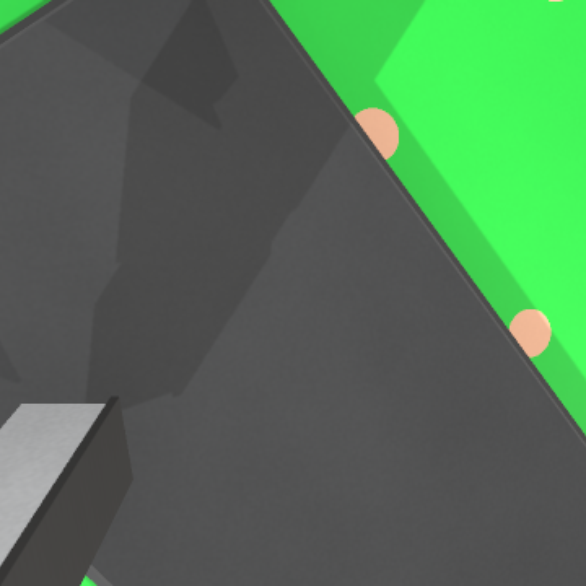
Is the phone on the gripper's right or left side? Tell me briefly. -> Easy: left.
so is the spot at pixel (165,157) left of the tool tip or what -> yes
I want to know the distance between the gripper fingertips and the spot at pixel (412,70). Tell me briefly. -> Estimated at 0.066m.
